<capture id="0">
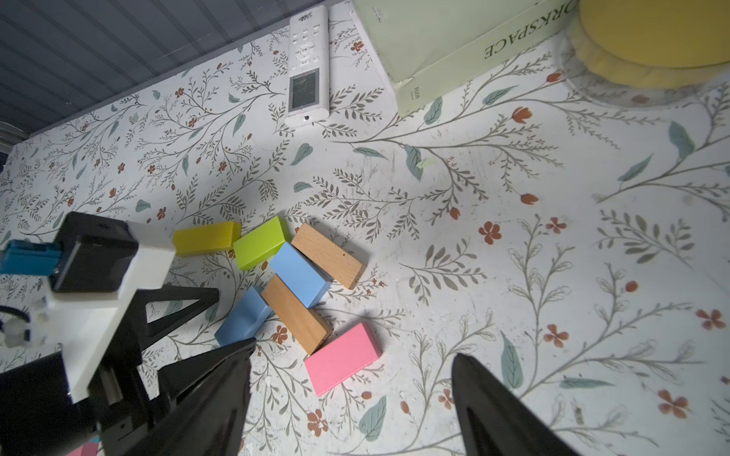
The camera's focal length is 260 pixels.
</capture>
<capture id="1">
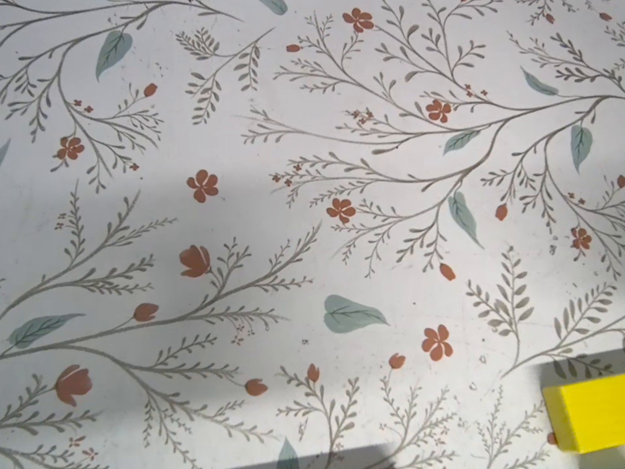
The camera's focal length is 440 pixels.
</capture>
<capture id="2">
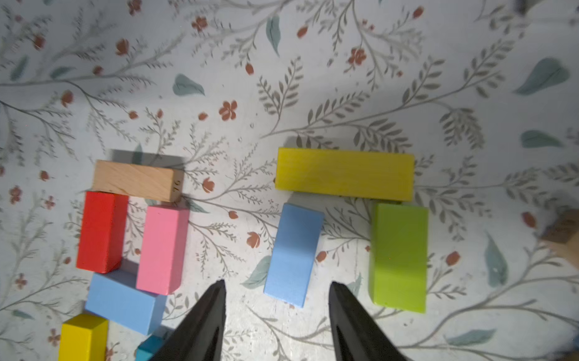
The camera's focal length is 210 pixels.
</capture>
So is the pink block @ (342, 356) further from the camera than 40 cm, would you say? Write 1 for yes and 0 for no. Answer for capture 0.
0
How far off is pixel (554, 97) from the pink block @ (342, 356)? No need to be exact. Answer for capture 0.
distance from the pink block @ (342, 356) to pixel (554, 97) is roughly 28 cm
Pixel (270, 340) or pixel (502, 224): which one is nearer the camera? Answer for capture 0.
Between pixel (270, 340) and pixel (502, 224), the one more in the foreground is pixel (502, 224).
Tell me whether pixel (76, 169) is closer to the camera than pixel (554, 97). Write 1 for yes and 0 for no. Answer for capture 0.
0
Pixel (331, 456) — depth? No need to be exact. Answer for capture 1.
From the lens, pixel (331, 456) is about 19 cm away.
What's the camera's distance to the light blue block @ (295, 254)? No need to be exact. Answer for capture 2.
The camera is separated from the light blue block @ (295, 254) by 14 cm.
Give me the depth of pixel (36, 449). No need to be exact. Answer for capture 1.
The z-distance from the camera to pixel (36, 449) is 18 cm.
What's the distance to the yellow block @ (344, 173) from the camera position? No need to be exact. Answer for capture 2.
Relative to the camera, the yellow block @ (344, 173) sits at a depth of 14 cm.
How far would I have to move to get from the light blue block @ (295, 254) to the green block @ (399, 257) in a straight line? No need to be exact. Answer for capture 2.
The Euclidean distance from the light blue block @ (295, 254) to the green block @ (399, 257) measures 7 cm.
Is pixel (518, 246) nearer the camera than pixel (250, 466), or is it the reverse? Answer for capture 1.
Between pixel (250, 466) and pixel (518, 246), the nearer to the camera turns out to be pixel (250, 466).
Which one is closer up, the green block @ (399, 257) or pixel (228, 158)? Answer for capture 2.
Measured from the camera, the closer of the green block @ (399, 257) and pixel (228, 158) is the green block @ (399, 257).
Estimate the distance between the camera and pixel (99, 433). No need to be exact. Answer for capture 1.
The distance between the camera and pixel (99, 433) comes out to 18 cm.
